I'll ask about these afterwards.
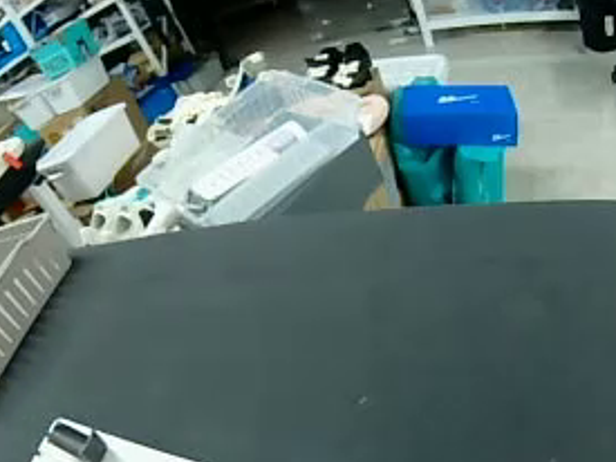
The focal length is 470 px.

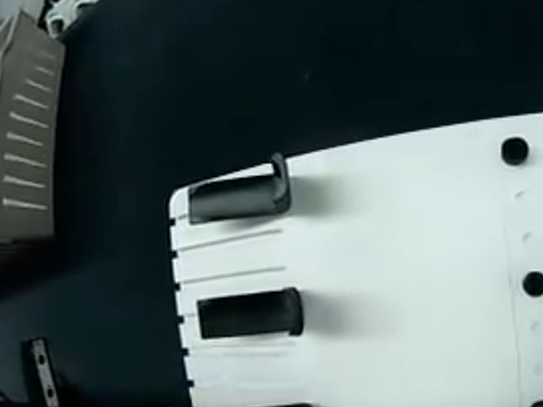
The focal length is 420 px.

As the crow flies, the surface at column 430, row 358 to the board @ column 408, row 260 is 0.047 m.
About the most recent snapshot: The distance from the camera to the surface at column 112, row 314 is 0.297 m.
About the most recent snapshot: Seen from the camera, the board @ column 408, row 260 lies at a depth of 0.186 m.
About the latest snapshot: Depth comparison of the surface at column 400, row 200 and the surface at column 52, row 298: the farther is the surface at column 52, row 298.
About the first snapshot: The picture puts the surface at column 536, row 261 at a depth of 0.335 m.
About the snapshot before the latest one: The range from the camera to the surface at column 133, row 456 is 0.302 m.
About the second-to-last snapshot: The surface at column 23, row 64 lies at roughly 3.821 m from the camera.
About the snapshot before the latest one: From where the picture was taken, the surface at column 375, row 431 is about 0.274 m away.
